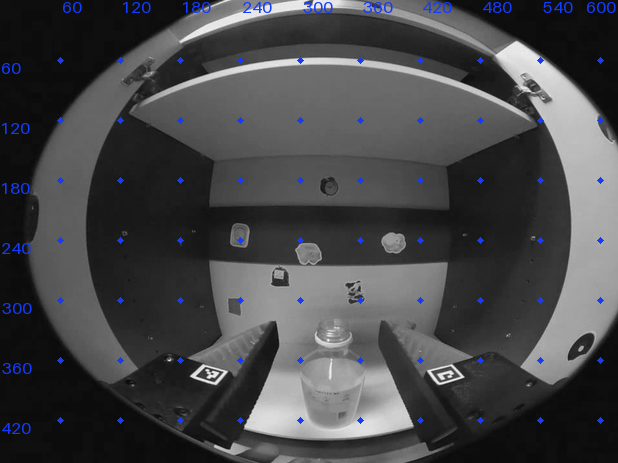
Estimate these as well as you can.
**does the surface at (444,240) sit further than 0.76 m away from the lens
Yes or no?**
no

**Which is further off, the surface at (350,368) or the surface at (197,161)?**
the surface at (197,161)

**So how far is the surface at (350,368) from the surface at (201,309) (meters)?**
0.299 m

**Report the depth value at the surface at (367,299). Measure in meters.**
0.338 m

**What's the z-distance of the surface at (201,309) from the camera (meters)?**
0.316 m

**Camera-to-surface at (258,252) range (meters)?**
0.351 m

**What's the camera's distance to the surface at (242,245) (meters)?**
0.353 m

